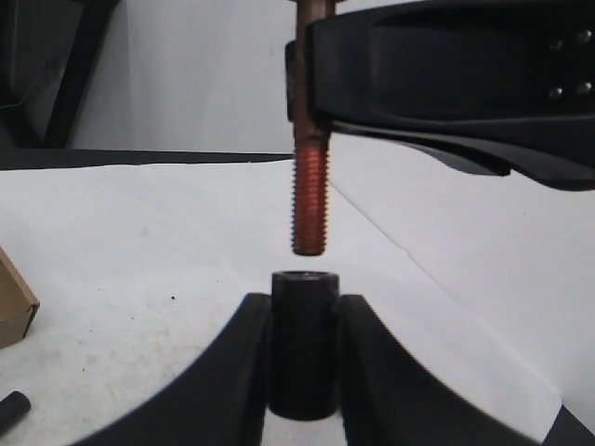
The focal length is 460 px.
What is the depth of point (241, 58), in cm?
101.0
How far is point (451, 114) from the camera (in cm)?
11.1
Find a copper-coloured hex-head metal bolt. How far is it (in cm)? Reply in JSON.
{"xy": [309, 199], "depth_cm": 11.3}
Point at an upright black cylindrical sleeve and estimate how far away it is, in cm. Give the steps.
Location: (303, 317)
Edges: (302, 420), (304, 271)
Span in the image = sqrt((304 - 302)**2 + (420 - 271)**2) = 149 px
True span ~ 3.3 cm
Depth = focal length * true span / span in the image = 460 * 3.3 / 149 = 10.2 cm
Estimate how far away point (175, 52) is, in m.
1.150
